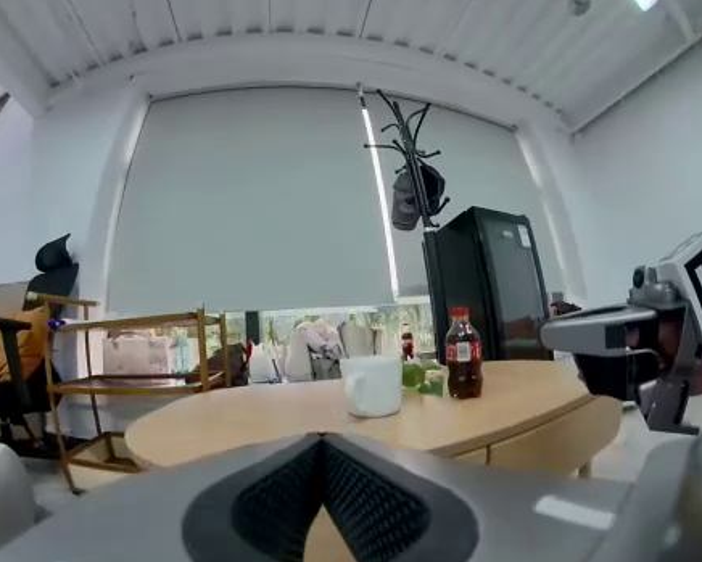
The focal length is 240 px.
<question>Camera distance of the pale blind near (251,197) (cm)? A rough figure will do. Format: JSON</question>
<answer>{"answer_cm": 144}</answer>
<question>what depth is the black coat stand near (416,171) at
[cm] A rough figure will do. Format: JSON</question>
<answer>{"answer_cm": 106}</answer>
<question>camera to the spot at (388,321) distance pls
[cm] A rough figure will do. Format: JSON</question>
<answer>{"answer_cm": 145}</answer>
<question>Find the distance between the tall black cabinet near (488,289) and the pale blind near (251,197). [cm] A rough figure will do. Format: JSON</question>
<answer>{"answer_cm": 139}</answer>
